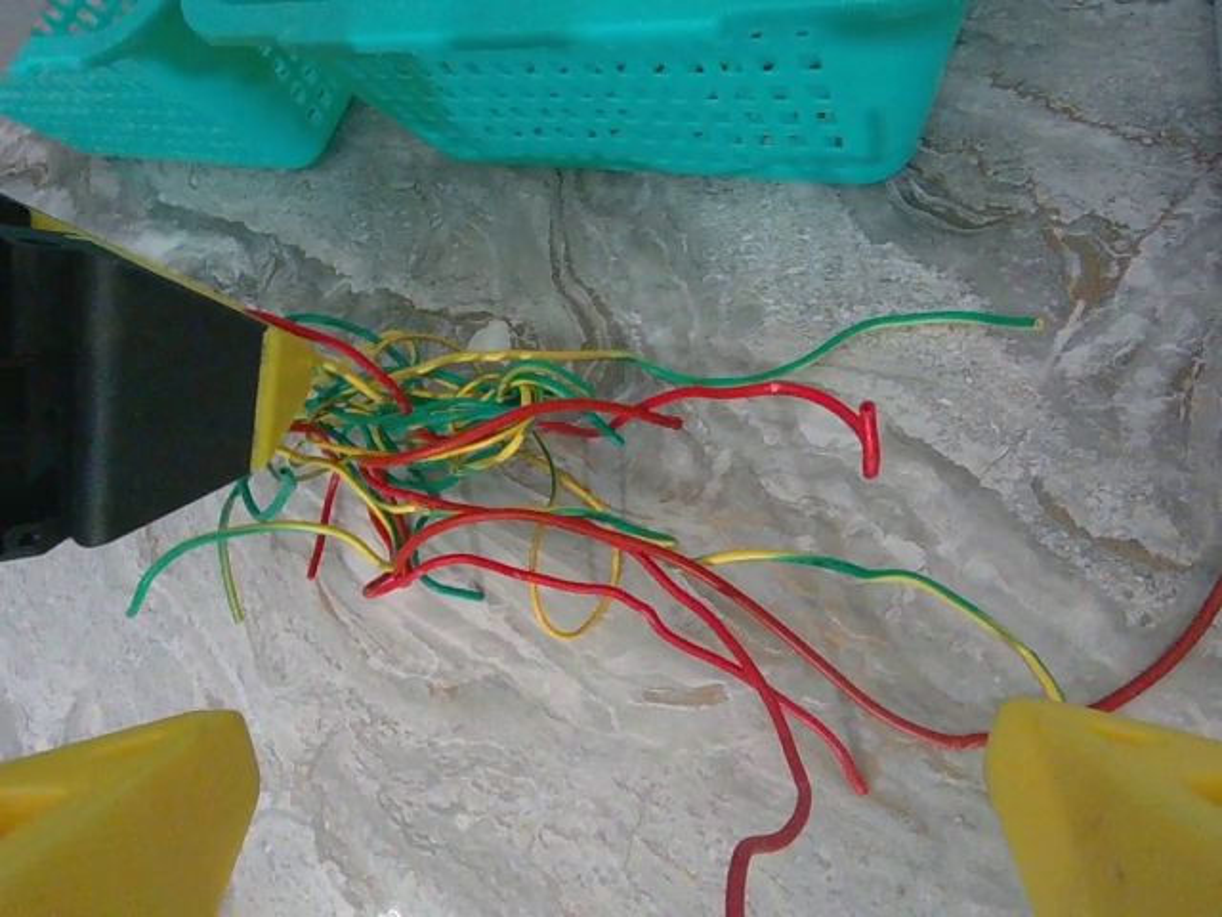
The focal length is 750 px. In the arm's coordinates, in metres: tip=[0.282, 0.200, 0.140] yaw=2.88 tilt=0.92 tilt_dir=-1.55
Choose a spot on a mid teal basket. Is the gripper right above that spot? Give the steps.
Mid teal basket: at (252, 96)
Spot straight below the gripper: (781, 768)
Gap right in the picture ≈ -0.178 m
Gap up in the picture ≈ 0.263 m
Picture right, in the arm's axes = (cos(yaw), sin(yaw)) = (cos(2.88), sin(2.88)) = (-0.966, 0.259)
Picture up, in the arm's axes = (-sin(yaw), cos(yaw)) = (-0.259, -0.966)
Move = gap right × picture right + gap up × picture up = -0.178 × (-0.966, 0.259) + 0.263 × (-0.259, -0.966) = (0.104, -0.300) m
New position = tip + move = (0.282, 0.200) + (0.104, -0.300) = (0.386, -0.100) m
Length of the move = √(0.104² + (-0.300)²) = 0.318 m
Lined up (within 0.02 m)? 0.318 ≥ 0.02, so no
